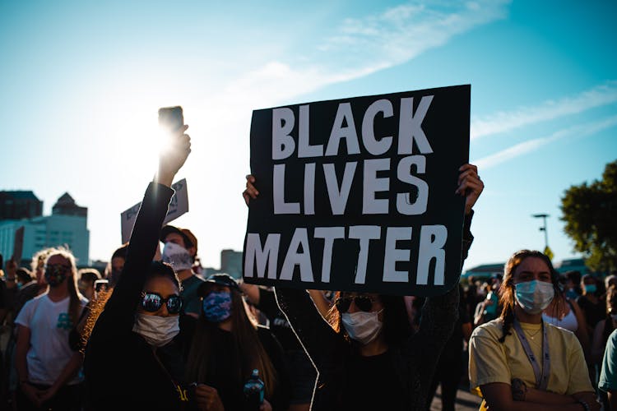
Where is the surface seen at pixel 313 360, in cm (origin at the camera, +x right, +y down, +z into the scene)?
(3, 85, 305)

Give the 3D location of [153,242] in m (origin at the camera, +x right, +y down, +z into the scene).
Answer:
(-0.66, 0.16, 2.39)

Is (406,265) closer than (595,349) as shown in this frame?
Yes

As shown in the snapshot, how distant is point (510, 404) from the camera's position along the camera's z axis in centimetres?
308

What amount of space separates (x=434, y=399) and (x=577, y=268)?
4376 centimetres

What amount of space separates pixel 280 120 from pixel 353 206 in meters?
0.69

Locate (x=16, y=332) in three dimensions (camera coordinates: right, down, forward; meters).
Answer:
(-2.81, 1.23, 5.38)

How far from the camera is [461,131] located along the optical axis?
2.77 metres

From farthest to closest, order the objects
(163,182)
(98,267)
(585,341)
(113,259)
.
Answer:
1. (98,267)
2. (585,341)
3. (113,259)
4. (163,182)

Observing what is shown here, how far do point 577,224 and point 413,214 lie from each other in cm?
4383

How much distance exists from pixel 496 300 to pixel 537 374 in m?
5.98

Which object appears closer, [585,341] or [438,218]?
[438,218]

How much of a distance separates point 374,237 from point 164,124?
118cm

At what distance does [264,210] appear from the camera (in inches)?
125

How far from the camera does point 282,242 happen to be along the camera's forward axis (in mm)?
3080

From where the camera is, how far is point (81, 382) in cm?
520

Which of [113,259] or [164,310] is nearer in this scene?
[164,310]

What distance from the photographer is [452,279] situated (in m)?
2.61

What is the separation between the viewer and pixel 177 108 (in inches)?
99.8

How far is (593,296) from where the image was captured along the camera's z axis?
874 cm

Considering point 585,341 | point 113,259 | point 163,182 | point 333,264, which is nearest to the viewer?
point 163,182

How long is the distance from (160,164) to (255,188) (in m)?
0.82

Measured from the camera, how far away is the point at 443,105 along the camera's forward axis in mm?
2830
